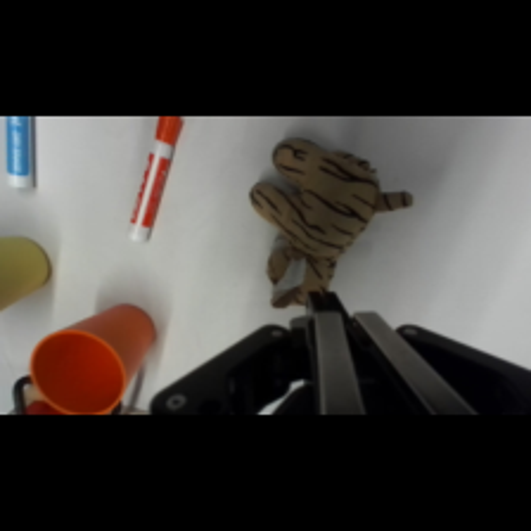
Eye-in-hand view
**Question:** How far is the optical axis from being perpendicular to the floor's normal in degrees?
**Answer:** 77 degrees.

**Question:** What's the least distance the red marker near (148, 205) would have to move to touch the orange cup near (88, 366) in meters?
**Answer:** 0.068 m.

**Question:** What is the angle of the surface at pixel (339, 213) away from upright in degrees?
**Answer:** 82 degrees.

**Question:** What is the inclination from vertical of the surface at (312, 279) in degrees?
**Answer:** 67 degrees.

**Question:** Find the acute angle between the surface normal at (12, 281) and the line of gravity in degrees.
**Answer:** 83 degrees.

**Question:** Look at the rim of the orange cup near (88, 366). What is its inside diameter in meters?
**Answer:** 0.074 m.

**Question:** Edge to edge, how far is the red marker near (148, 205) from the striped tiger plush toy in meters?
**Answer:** 0.081 m.

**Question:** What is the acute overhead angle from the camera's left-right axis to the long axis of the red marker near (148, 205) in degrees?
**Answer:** 69 degrees.

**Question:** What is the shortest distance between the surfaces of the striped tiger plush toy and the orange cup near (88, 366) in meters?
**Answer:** 0.129 m.

